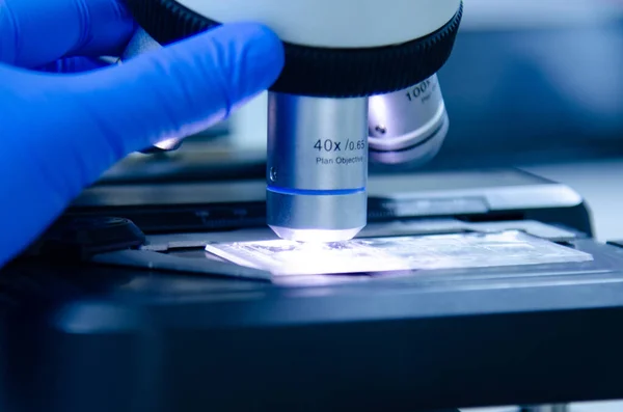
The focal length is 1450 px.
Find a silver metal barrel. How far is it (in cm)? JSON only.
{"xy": [317, 167], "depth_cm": 34.0}
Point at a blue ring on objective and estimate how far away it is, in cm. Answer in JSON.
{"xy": [315, 191], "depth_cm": 34.1}
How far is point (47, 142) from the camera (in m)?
0.320
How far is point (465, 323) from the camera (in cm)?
31.3
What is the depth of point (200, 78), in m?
0.331
